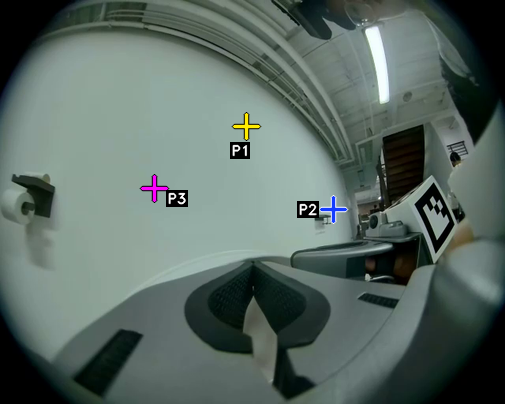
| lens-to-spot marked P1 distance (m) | 0.678 |
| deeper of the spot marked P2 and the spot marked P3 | spot marked P2 |
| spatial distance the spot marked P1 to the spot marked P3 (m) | 0.625 |
